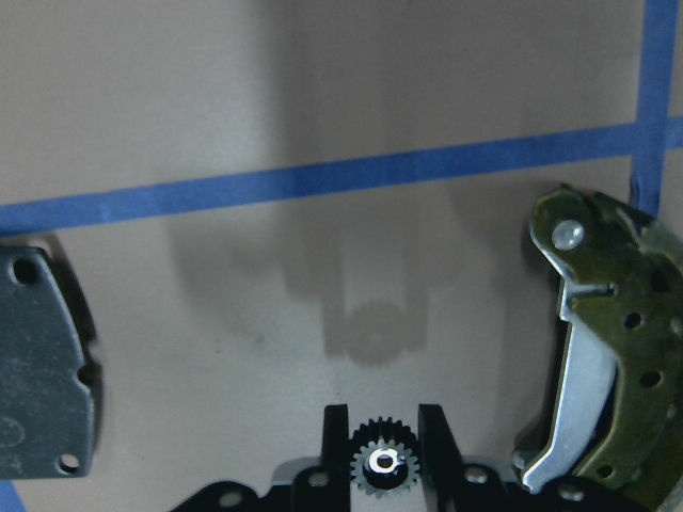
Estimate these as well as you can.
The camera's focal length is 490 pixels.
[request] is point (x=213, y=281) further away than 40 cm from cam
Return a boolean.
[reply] false
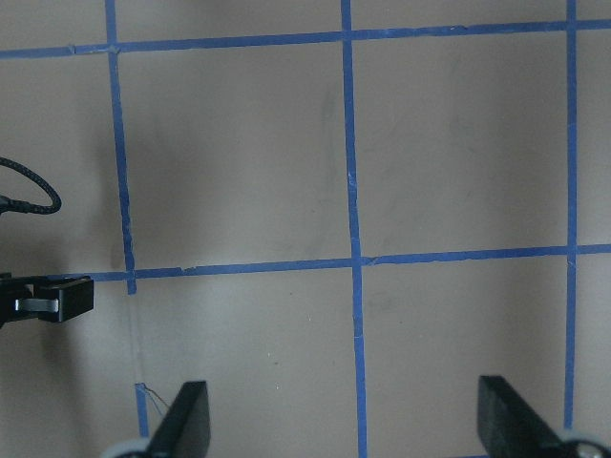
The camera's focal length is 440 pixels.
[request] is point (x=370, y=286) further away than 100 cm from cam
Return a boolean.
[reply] false
